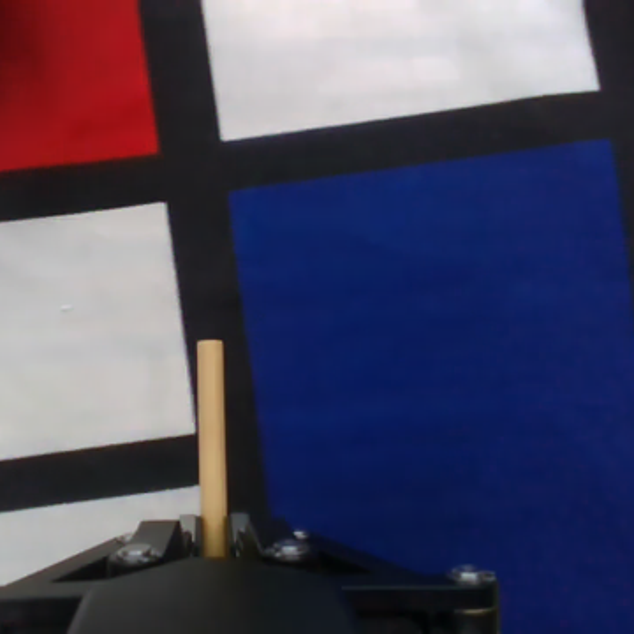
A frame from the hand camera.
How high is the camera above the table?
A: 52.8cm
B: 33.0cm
B: 33.0cm
